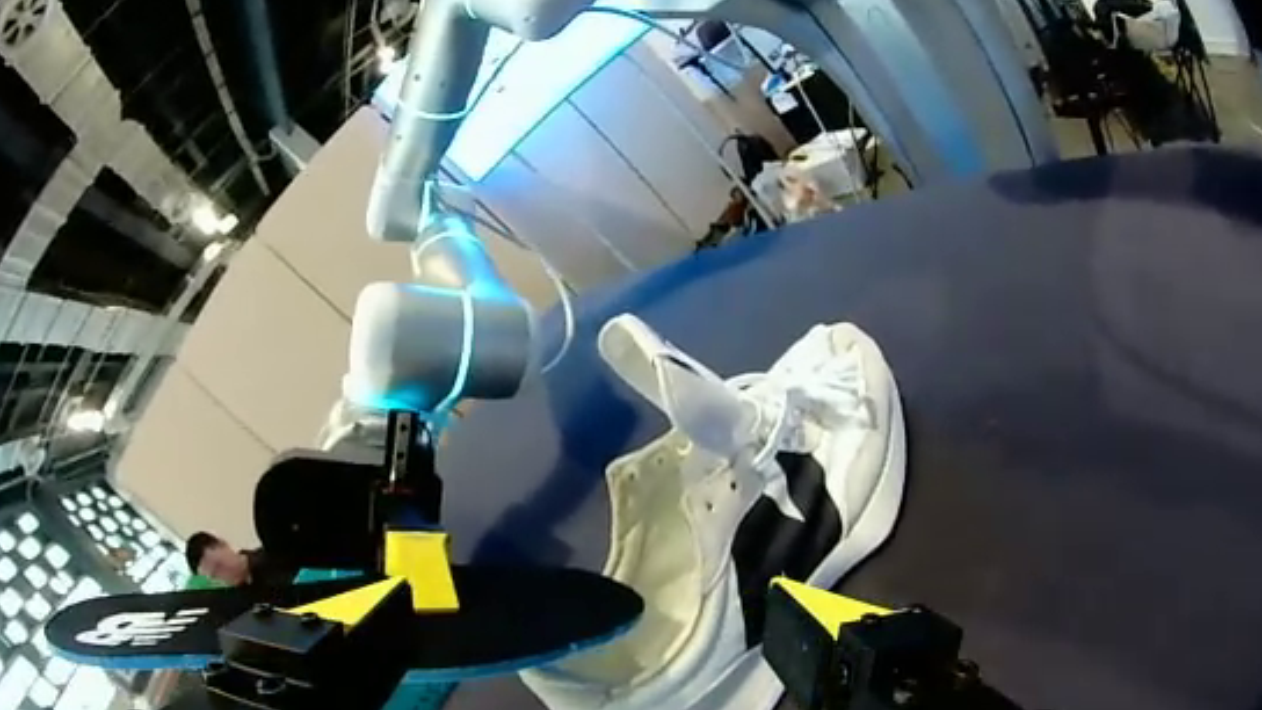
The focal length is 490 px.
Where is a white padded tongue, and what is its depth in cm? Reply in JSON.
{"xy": [706, 411], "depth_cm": 19.6}
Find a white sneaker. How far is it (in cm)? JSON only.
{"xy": [773, 476], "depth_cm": 21.9}
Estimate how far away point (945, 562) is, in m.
0.189
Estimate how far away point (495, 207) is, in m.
2.233
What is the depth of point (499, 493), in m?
0.659
